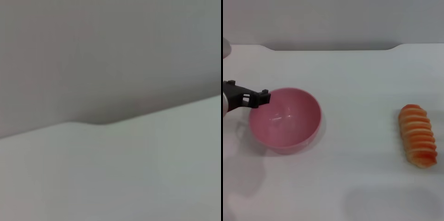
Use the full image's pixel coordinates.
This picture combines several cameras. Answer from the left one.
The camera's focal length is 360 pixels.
Question: Looking at this photo, what's the depth of the point at (136, 170) (mm)? Roughly is fine.
Answer: 386 millimeters

Question: What's the z-distance of the point at (74, 99) from the camera (mm)? Roughly is fine.
Answer: 425 millimeters

Question: What's the depth of the point at (13, 65) in this frame (mm)? Roughly is fine.
Answer: 374 millimeters

Question: Let me know the depth of the point at (147, 142). I need it in mm. Roughly is fine.
Answer: 413 millimeters

Question: Kindly provide the distance between the point at (147, 142) and the point at (136, 170). I need it in mm. Roughly is fine.
Answer: 41 millimeters

Question: How far away does the point at (99, 152) sit from the point where this was shot (mm)? Roughly is fine.
Answer: 410 millimeters

